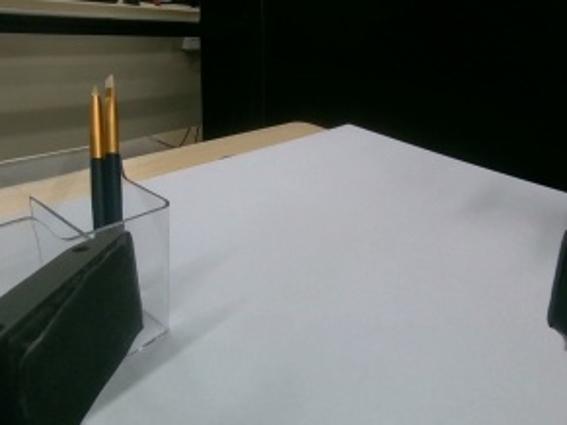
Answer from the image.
distance camera pixel x=361, y=88
In centimeters, please. Digits only.
139.9

Which is at a greater distance from the camera, pixel x=277, y=234 or pixel x=156, y=404?
pixel x=277, y=234

Less than 300 centimeters from the camera: is that where pixel x=408, y=104 is? True or false?
true

Compute the norm of the vector from pixel x=427, y=342 to pixel x=361, y=88. In centimeters, please. Digits only.
124.2

What's the depth of pixel x=456, y=229 in this frame in centimeters? Digits only.
42.9

